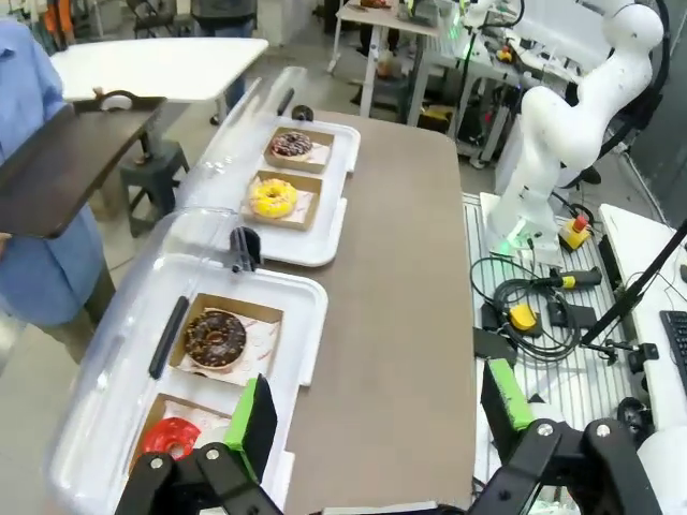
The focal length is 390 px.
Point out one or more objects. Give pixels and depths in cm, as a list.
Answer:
- chocolate donut (215, 338): 53.9 cm

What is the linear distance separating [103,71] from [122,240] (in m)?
0.886

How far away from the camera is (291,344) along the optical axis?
1.874 feet

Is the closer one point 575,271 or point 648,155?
point 575,271

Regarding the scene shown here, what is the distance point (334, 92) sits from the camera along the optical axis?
123.16 inches

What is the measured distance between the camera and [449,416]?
0.529 metres

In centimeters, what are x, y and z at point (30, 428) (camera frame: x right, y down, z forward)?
(-127.0, 67.8, 110.6)

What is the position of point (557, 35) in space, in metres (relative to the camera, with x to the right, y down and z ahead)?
(1.256, -1.323, 1.755)

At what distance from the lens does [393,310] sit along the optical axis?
64.0 centimetres

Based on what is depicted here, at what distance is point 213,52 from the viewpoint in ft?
4.364

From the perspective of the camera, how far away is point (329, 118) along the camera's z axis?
1004mm

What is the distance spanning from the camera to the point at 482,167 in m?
2.534

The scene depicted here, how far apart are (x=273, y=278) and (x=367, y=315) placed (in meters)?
0.165

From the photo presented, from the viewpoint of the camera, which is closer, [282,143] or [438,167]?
[282,143]

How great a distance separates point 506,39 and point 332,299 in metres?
2.451

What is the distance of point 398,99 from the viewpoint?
2499 mm

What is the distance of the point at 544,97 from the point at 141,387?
3.021 feet
